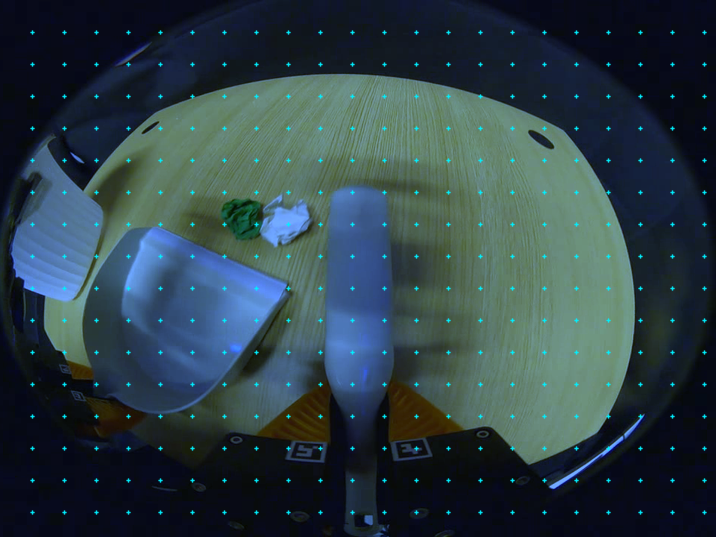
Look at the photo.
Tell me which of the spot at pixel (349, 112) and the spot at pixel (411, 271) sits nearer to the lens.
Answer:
spot at pixel (411, 271)
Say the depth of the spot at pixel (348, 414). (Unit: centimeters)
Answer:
10.1
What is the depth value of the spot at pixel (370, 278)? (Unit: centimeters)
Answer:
12.0
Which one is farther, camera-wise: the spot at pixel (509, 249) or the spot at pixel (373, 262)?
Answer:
spot at pixel (509, 249)
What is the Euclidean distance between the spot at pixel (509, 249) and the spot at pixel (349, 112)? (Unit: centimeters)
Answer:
25.2
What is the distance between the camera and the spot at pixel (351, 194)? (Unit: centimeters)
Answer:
13.6
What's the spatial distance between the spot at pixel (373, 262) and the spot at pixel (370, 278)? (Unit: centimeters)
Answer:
1.1
